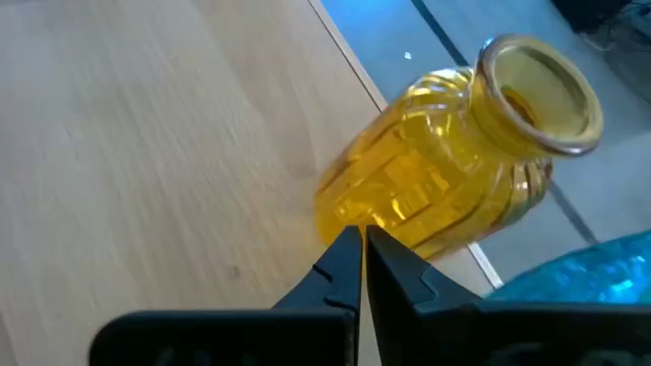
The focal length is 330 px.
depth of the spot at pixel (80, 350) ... 12 cm
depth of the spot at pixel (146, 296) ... 13 cm
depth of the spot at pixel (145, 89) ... 17 cm
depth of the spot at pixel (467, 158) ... 11 cm
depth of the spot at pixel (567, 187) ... 152 cm
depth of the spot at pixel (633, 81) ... 204 cm
